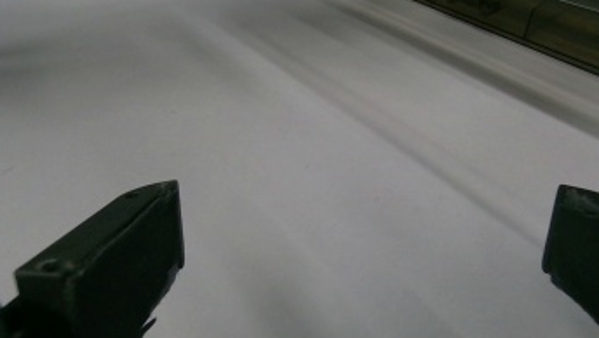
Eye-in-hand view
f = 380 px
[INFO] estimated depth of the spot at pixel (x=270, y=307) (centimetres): 14.0
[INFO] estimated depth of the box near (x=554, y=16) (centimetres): 19.2
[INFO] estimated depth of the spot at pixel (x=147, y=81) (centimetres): 24.9
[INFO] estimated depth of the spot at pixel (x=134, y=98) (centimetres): 23.9
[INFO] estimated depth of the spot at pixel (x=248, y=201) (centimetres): 17.3
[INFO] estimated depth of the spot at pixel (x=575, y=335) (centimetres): 11.6
